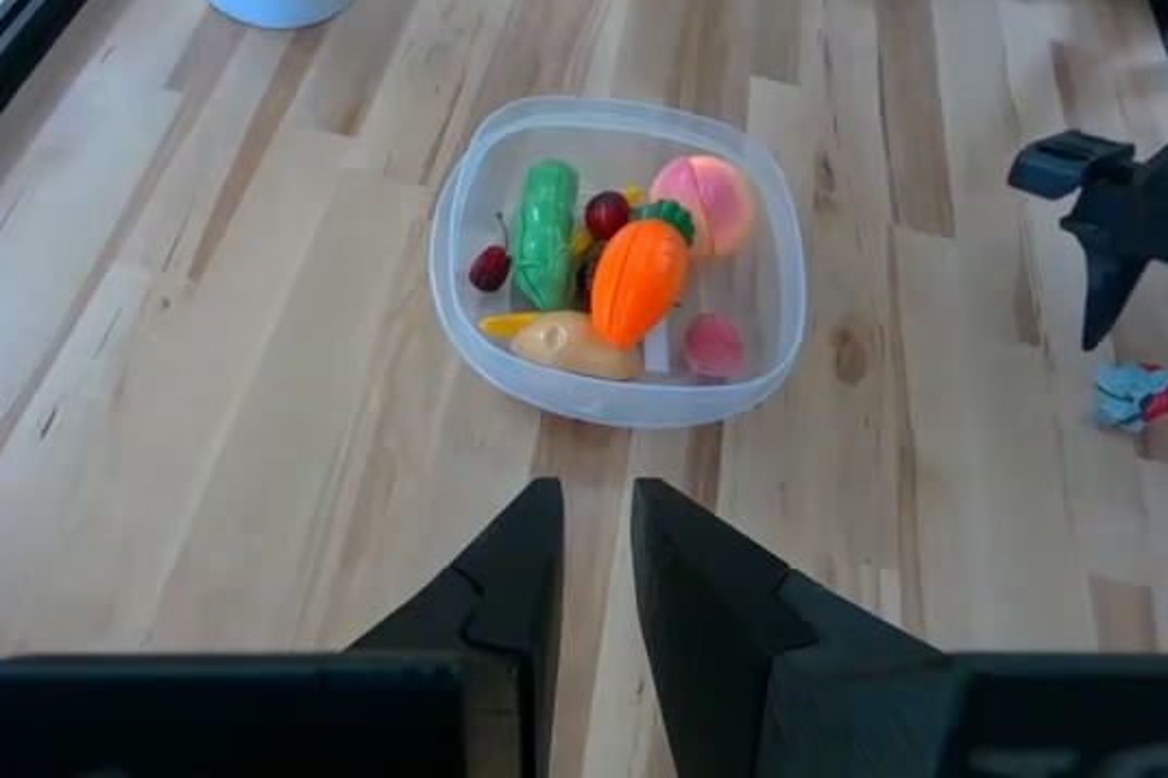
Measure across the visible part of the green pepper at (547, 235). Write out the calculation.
True span ≈ 2.5 cm
Endpoints: (520, 234), (572, 237)
Span in the image = √((572 - 520)² + (237 - 234)²) = 52 px
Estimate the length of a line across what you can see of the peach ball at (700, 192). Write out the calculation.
True span ≈ 5.5 cm
Endpoints: (676, 159), (740, 247)
Span in the image = √((740 - 676)² + (247 - 159)²) = 109 px
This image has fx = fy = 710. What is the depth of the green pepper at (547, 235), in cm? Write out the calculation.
Depth = focal length · true span / span in the image = 710 · 2.5 / 52 = 34.1 cm
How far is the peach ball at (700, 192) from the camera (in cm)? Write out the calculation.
Depth = focal length · true span / span in the image = 710 · 5.5 / 109 = 35.8 cm
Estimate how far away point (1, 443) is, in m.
0.30
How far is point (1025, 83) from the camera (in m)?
0.49
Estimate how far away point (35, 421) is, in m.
0.30
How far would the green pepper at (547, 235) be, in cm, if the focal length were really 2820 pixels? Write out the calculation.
Depth = focal length · true span / span in the image = 2820 · 2.5 / 52 = 135.6 cm
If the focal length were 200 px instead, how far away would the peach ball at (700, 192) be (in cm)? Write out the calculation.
Depth = focal length · true span / span in the image = 200 · 5.5 / 109 = 10.1 cm
